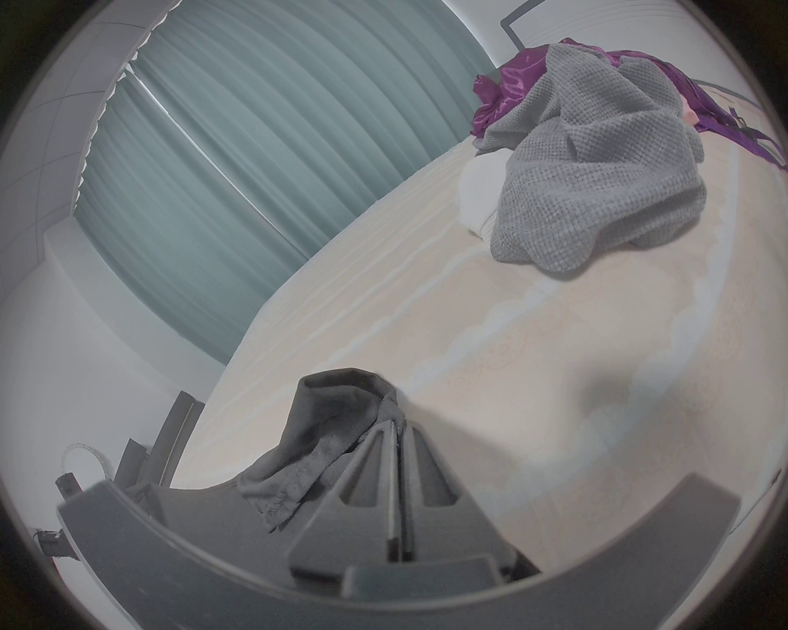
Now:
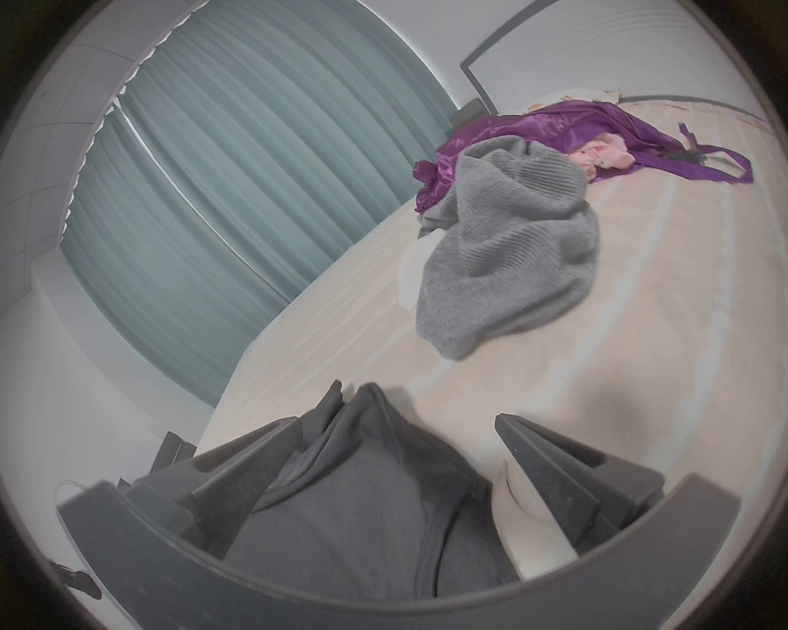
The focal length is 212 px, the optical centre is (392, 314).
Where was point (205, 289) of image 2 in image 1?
[221, 246]
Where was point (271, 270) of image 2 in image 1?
[290, 226]
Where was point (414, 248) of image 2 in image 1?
[478, 162]
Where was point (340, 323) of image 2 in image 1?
[372, 262]
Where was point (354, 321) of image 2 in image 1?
[390, 256]
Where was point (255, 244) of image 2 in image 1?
[275, 199]
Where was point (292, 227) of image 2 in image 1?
[315, 182]
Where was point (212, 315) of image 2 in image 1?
[228, 273]
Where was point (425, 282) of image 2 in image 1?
[515, 176]
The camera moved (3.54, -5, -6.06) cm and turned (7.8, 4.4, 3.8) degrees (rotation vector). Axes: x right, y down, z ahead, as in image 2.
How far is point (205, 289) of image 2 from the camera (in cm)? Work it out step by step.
Match in image 1: (221, 246)
Lens distortion: too large to triangulate
Estimated depth ≈ 124.1 cm
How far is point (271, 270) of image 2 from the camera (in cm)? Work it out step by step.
Match in image 1: (290, 226)
Lens distortion: too large to triangulate
Estimated depth ≈ 127.8 cm
